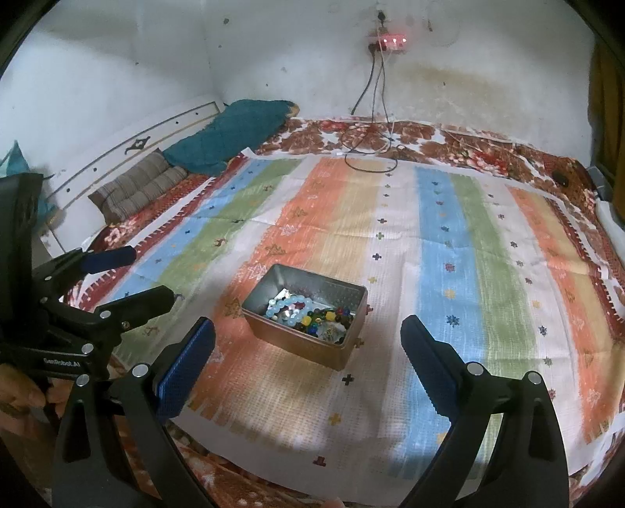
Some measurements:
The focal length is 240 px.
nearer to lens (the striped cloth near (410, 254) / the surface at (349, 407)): the surface at (349, 407)
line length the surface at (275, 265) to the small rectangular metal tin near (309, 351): 13.5 cm
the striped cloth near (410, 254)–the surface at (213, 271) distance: 36.9 cm
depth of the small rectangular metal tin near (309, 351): 27.6 cm
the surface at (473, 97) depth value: 69.0 cm
